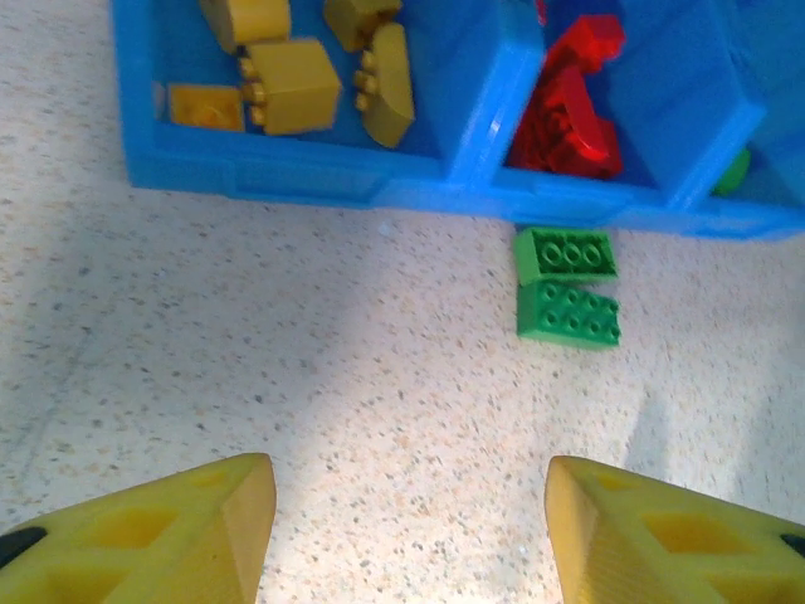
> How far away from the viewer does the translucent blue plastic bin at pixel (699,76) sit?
That's 28.0 cm.
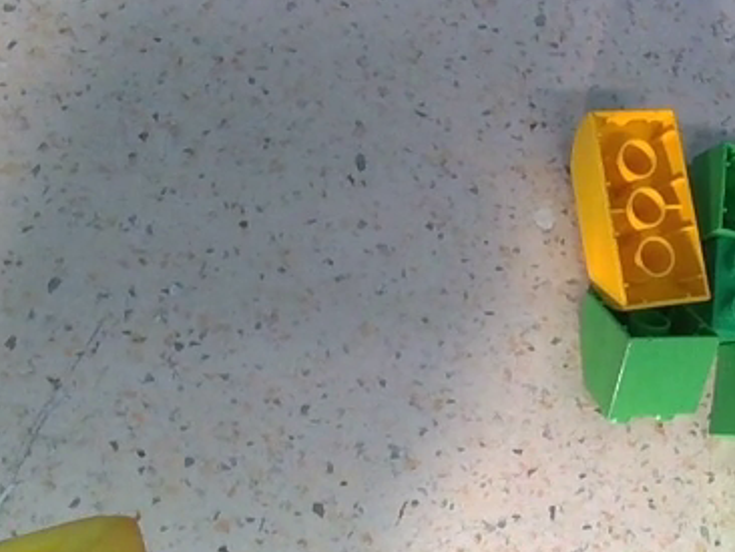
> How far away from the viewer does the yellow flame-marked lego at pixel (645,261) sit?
That's 25.0 cm.
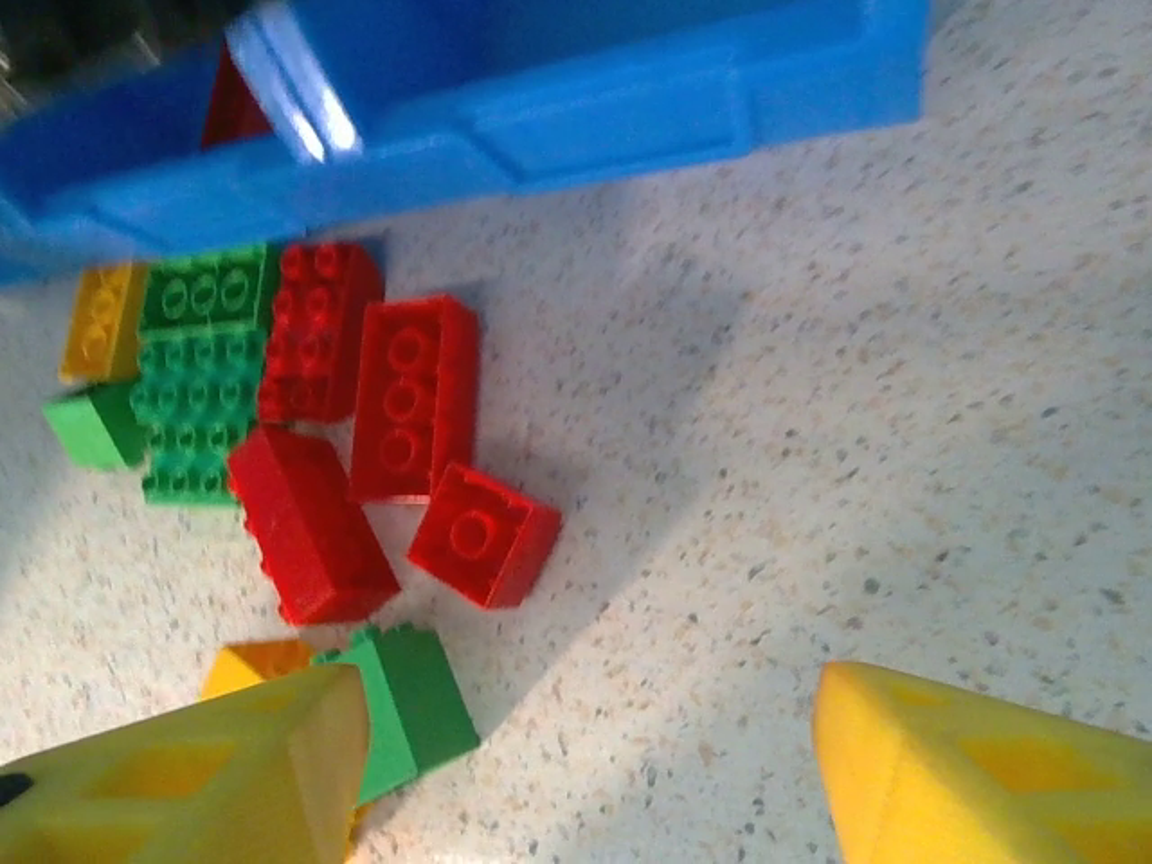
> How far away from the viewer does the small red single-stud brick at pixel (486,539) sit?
That's 19.6 cm.
